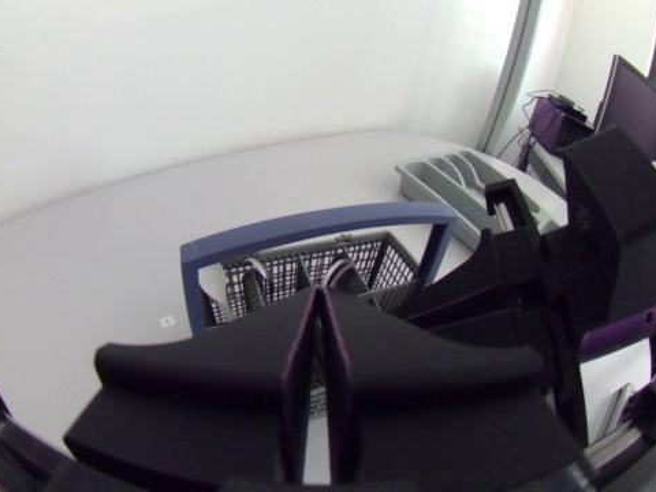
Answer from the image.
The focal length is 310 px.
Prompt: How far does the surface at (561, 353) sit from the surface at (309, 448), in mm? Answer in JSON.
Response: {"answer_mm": 270}

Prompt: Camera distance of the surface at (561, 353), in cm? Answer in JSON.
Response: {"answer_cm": 8.8}

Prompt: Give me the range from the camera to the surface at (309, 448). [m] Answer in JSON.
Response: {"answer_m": 0.271}

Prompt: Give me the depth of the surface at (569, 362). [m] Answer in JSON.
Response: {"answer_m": 0.084}

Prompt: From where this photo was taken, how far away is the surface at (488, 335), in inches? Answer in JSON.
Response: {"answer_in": 4.1}

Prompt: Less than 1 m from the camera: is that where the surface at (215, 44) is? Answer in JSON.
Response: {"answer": true}

